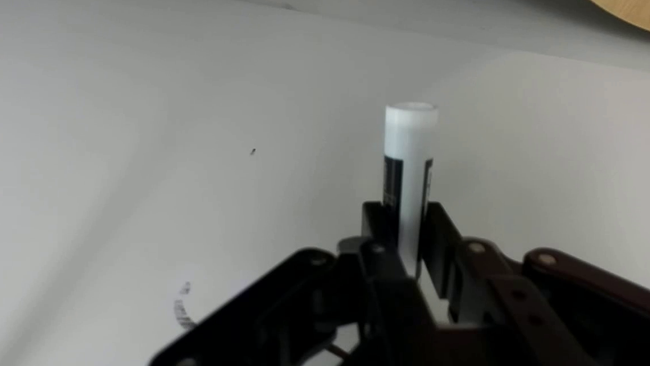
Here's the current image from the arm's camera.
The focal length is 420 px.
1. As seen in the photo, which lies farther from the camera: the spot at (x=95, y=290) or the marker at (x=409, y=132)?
the spot at (x=95, y=290)
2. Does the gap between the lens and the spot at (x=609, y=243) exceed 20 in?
no
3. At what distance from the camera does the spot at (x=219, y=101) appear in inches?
about 13.1 in
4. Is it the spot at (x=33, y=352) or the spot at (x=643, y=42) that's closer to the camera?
the spot at (x=33, y=352)
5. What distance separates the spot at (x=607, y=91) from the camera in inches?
about 16.5 in
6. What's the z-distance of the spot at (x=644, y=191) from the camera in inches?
about 12.4 in
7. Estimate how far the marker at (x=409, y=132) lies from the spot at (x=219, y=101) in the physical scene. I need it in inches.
about 8.9 in
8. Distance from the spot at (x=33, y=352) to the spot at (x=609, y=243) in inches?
about 12.9 in
